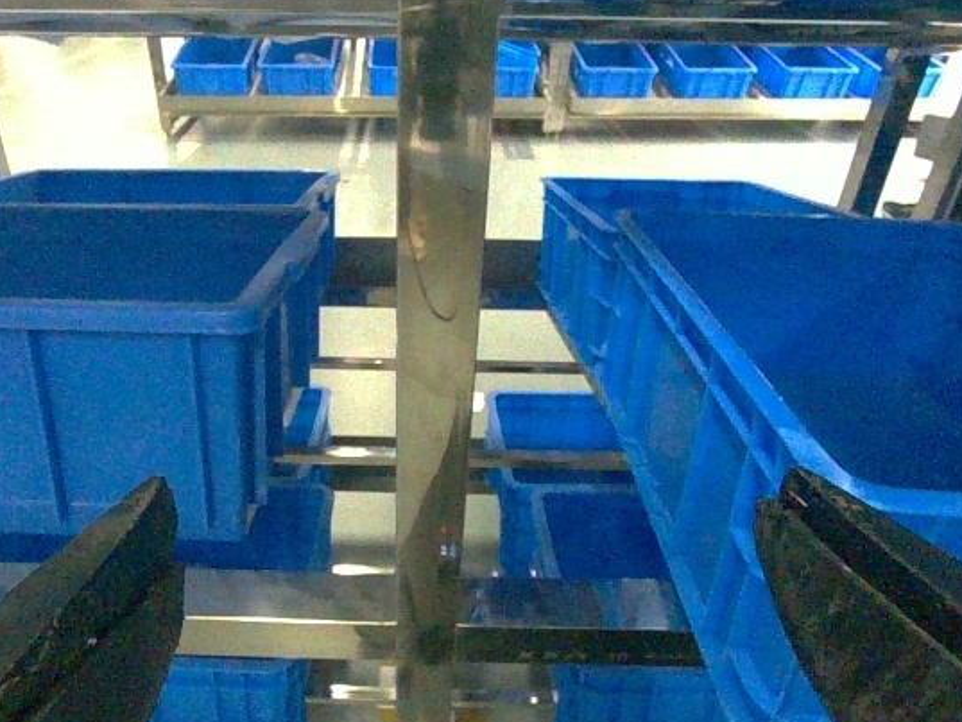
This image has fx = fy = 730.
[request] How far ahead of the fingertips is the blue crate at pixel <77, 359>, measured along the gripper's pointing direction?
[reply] 29.5 cm.
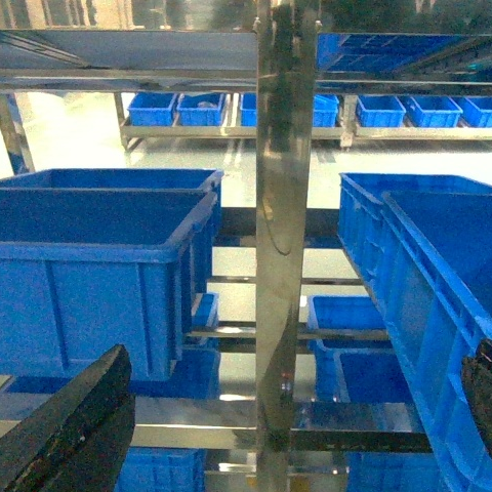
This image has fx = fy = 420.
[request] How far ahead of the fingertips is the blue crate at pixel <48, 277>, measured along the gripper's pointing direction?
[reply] 29.4 cm.
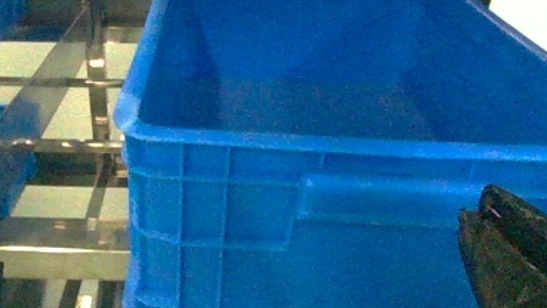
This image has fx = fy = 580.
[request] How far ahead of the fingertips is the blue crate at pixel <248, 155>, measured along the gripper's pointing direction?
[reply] 18.0 cm.
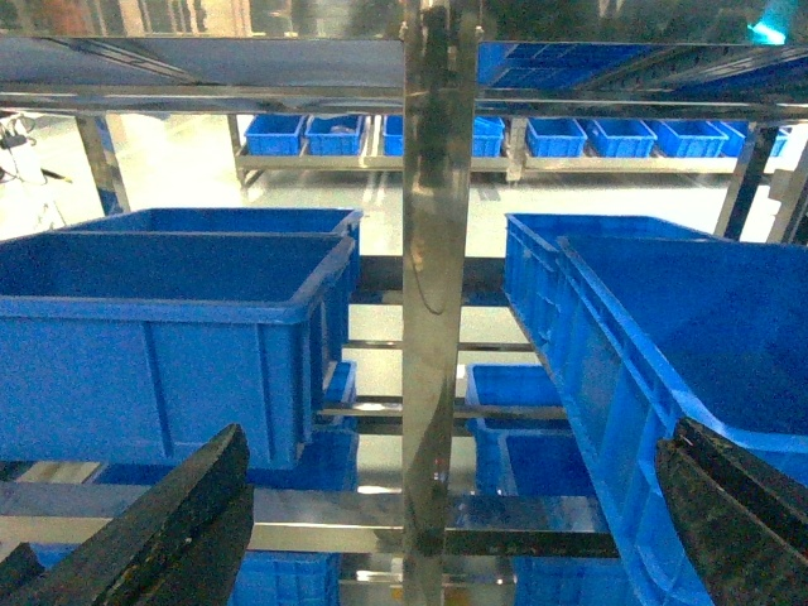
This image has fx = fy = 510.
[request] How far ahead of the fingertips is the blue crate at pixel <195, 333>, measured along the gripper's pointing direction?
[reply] 29.5 cm.
